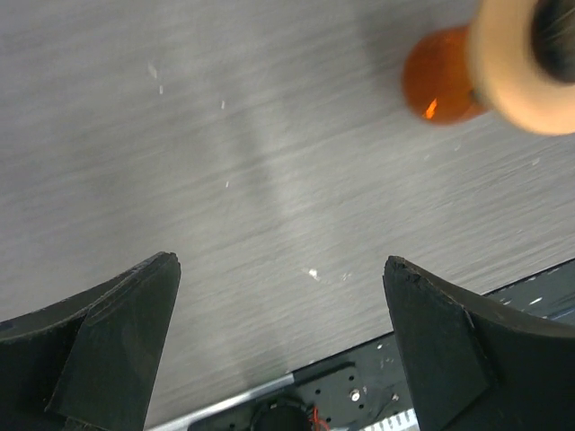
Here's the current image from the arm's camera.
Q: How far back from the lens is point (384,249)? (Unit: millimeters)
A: 375 millimeters.
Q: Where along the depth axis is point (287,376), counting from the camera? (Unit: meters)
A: 0.390 meters from the camera.
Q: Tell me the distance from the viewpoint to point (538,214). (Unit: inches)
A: I'd say 15.4 inches.
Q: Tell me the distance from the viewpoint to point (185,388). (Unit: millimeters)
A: The depth is 376 millimeters.
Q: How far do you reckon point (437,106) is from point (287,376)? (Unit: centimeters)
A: My estimate is 32.4 centimeters.
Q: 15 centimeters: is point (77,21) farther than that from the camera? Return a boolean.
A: true
